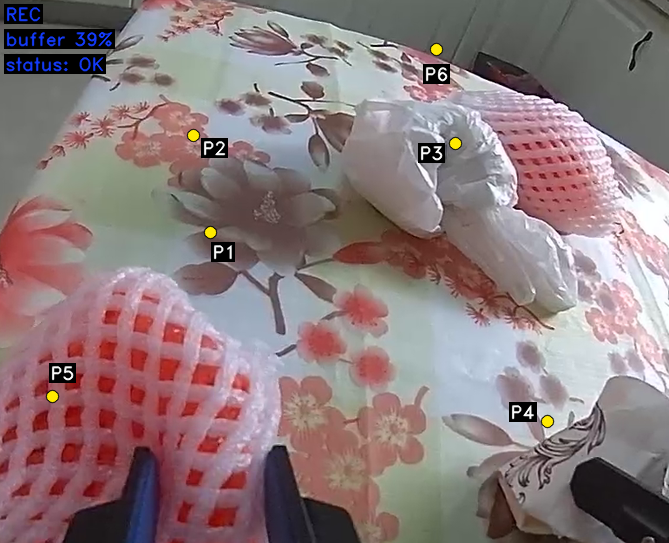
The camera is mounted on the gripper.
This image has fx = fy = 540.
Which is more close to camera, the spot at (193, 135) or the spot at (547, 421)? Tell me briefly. The spot at (547, 421), by the look of it.
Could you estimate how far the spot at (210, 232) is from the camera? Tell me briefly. About 22.3 centimeters.
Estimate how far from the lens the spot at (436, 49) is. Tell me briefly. 164.4 centimeters from the camera.
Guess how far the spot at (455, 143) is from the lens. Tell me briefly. 23.5 centimeters from the camera.
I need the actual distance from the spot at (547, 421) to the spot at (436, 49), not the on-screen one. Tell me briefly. Approximately 165.0 centimeters.
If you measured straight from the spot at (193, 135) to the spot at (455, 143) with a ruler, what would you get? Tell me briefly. About 13.0 centimeters.
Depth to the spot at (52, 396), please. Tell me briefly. The depth is 11.7 centimeters.
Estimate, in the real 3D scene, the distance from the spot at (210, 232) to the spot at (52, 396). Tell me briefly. roughly 11.7 centimeters
